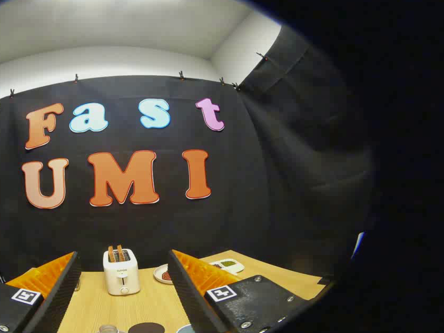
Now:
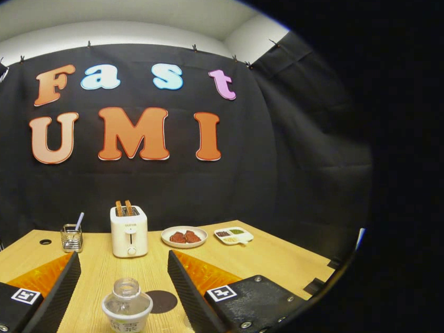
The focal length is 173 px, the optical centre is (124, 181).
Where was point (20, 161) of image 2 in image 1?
[15, 202]
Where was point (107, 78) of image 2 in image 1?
[95, 119]
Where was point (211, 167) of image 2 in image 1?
[201, 204]
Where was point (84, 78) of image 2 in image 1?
[72, 119]
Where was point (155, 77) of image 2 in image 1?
[142, 115]
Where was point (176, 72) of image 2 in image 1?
[163, 108]
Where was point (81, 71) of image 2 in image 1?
[70, 111]
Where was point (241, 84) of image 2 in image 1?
[229, 111]
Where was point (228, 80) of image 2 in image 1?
[216, 108]
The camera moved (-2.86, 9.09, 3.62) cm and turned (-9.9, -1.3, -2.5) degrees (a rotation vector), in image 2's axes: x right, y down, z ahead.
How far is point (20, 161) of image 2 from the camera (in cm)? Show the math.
In image 1: (15, 202)
Lens distortion: too large to triangulate
Depth ≈ 75.9 cm
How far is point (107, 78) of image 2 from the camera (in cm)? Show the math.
In image 1: (95, 119)
Lens distortion: too large to triangulate
Depth ≈ 76.1 cm
